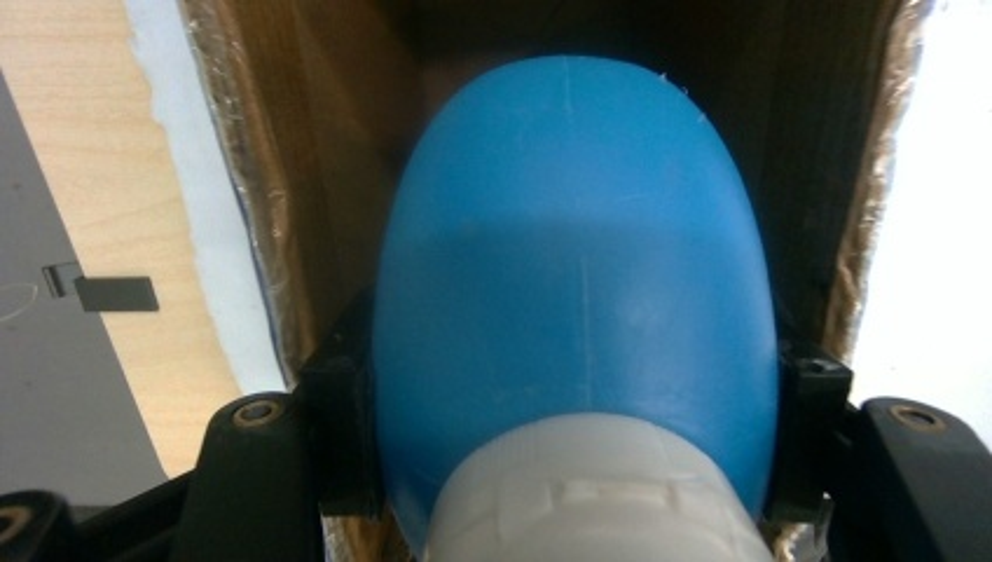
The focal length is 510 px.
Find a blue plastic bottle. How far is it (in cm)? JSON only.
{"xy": [574, 298], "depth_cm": 6.7}
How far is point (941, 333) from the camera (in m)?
0.262
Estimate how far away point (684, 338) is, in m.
0.068
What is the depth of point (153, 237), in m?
0.275
